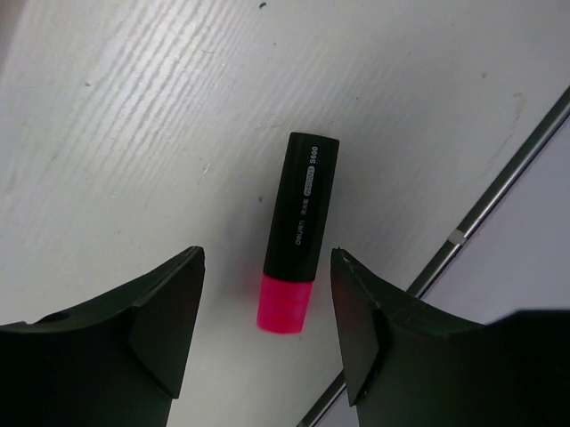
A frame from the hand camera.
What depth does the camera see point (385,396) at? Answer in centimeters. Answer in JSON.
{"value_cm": 7.3}

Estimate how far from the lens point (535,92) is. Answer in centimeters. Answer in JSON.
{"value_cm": 17.2}

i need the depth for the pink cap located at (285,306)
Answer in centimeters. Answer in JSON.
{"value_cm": 18.0}

